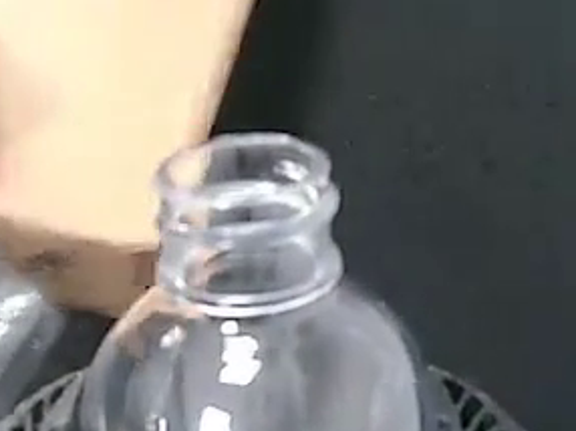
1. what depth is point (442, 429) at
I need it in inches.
4 in
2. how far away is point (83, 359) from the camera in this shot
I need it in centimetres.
25 cm
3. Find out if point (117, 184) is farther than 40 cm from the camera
no
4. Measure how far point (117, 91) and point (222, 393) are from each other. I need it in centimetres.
21 cm
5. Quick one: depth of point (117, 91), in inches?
12 in
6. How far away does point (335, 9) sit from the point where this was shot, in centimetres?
32 cm
